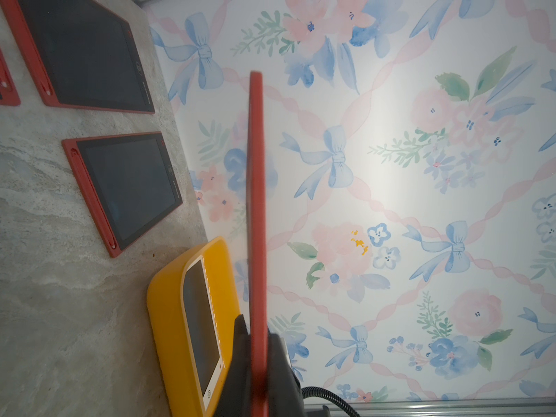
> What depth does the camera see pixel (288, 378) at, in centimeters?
Around 6.9 centimeters
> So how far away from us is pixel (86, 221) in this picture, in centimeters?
Around 26.6 centimeters
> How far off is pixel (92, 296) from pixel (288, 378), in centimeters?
Around 29.9 centimeters
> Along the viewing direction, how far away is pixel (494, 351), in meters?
Around 0.752 meters
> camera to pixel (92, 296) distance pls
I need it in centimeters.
Around 25.9 centimeters
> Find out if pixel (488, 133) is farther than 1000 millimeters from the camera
No
